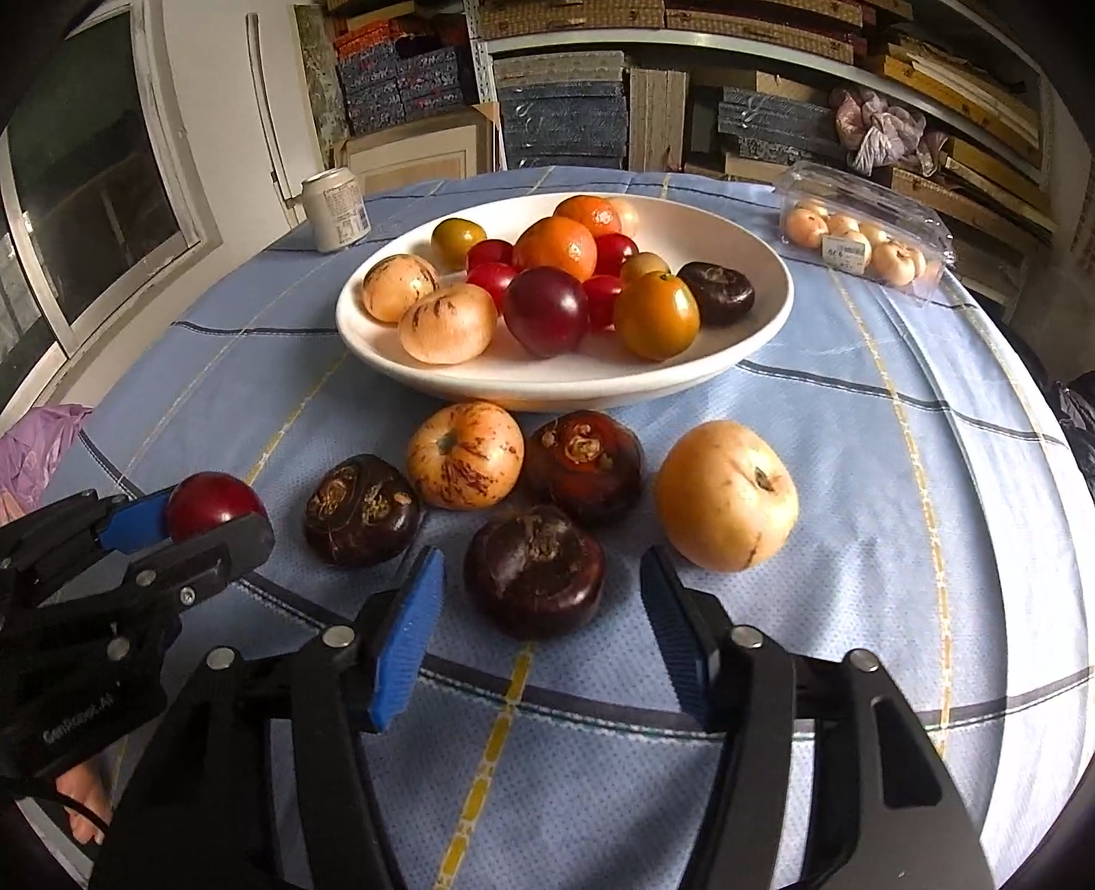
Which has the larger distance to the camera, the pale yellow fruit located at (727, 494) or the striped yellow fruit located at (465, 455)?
striped yellow fruit

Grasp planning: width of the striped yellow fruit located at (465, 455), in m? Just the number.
0.040

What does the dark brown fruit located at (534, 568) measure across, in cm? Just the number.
4.0

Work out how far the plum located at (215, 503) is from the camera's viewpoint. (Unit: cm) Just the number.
10.8

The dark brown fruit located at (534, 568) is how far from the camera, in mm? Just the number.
114

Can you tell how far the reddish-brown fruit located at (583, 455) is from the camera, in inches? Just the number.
5.4

